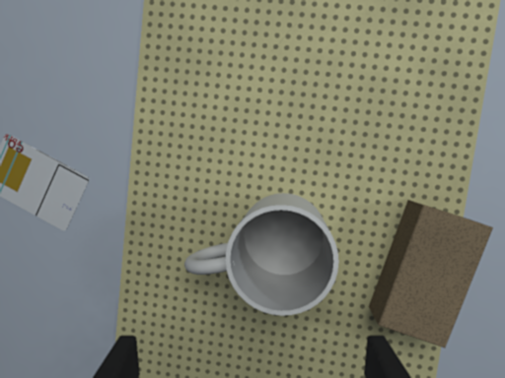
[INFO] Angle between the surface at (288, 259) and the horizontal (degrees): 0°
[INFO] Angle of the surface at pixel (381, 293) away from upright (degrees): 0°
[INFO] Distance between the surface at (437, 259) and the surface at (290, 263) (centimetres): 10.9 centimeters
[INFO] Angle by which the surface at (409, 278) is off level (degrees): 0°
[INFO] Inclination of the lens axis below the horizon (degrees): 83°
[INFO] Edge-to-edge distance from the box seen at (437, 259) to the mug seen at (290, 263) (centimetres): 4.9 centimeters
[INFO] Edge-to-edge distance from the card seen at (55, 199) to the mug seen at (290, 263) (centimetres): 11.9 centimeters
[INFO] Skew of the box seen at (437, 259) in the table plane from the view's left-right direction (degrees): 72°
